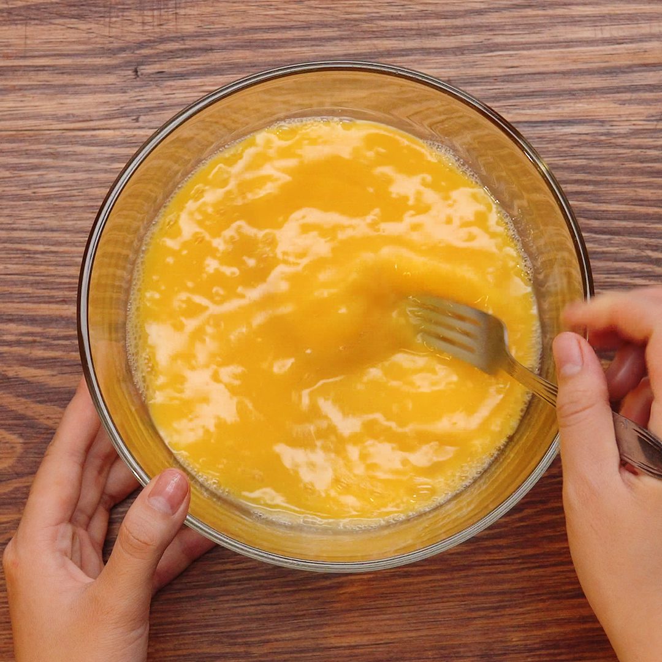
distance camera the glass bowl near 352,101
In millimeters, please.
The z-distance from the camera to the glass bowl near 352,101 is 454 millimeters.
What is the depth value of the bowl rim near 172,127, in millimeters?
The bowl rim near 172,127 appears at a camera distance of 420 millimeters.
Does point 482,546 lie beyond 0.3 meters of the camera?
Yes.
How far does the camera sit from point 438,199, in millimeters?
Point 438,199 is at a depth of 449 millimeters.
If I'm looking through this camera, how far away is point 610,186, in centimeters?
Seen from the camera, point 610,186 lies at a depth of 46.5 centimeters.
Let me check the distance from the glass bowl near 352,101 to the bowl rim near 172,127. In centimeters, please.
The direct distance between the glass bowl near 352,101 and the bowl rim near 172,127 works out to 8.3 centimeters.
